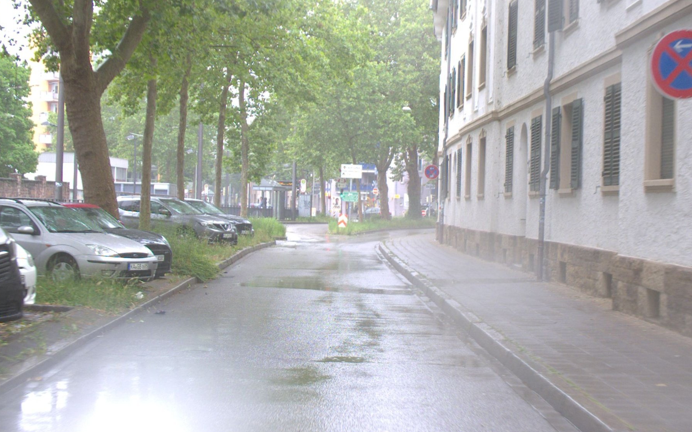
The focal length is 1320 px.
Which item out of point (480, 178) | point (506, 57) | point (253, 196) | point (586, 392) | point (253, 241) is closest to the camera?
point (586, 392)

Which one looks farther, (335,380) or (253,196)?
(253,196)

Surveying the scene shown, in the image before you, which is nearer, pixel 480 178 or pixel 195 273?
pixel 195 273

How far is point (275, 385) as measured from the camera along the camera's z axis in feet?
34.7

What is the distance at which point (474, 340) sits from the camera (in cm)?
1533

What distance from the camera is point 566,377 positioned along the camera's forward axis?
426 inches

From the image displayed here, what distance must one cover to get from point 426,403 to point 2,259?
513 cm

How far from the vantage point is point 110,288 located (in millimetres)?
17539

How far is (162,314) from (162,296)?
312 cm

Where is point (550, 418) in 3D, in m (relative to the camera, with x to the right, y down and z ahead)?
(1.43, 1.41, 9.22)

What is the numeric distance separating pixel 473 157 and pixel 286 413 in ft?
105

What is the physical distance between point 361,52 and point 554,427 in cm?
4410

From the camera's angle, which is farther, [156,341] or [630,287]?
[630,287]

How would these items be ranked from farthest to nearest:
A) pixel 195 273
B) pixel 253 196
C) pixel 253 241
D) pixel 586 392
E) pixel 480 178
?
pixel 253 196 → pixel 253 241 → pixel 480 178 → pixel 195 273 → pixel 586 392

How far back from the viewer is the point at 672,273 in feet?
50.9

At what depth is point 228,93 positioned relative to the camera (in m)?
55.0

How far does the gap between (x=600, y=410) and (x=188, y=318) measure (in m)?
8.67

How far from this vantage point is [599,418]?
900cm

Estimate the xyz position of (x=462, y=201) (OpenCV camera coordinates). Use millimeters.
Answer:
(4082, -501, 46227)

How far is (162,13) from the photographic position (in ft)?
95.5

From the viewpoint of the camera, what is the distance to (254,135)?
2502 inches

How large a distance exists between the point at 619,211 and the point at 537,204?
9643mm

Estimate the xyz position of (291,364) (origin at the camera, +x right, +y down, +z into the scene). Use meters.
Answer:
(-0.49, 1.34, 11.92)
